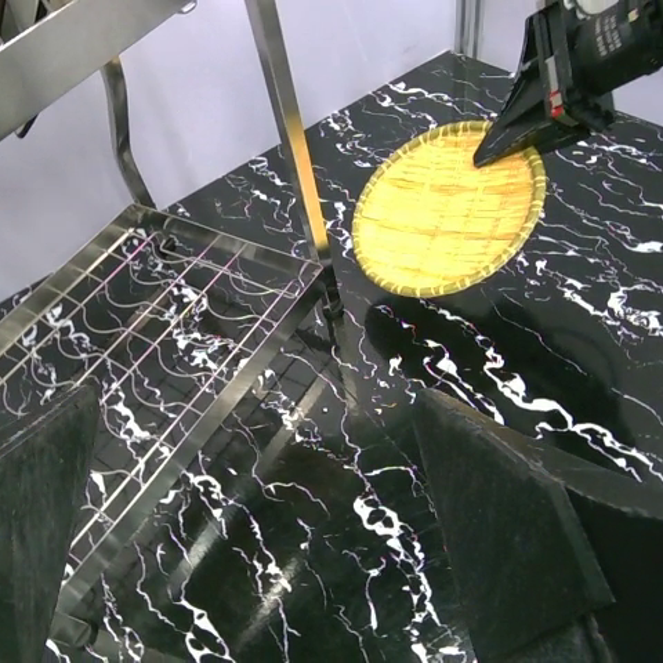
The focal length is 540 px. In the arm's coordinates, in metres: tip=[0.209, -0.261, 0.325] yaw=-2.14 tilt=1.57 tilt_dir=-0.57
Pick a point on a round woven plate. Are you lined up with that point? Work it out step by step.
Round woven plate: pixel (441, 221)
Where the gripper would land if lowered straight down: (358, 640)
Offset right in the image ≈ 0.120 m
Offset up in the image ≈ 0.328 m
Image right, in the arm's axes = (cos(yaw), sin(yaw)) = (cos(-2.14), sin(-2.14)) = (-0.539, -0.842)
Image up, in the arm's axes = (-sin(yaw), cos(yaw)) = (0.842, -0.539)
Move = offset right × image right + offset up × image up = 0.120 × (-0.539, -0.842) + 0.328 × (0.842, -0.539) = (0.211, -0.278) m
Target = tip + move = (0.209, -0.261) + (0.211, -0.278) = (0.420, -0.539) m
Length of the move = √(0.211² + (-0.278)²) = 0.349 m
Lined up (within 0.02 m)? 0.349 ≥ 0.02, so no
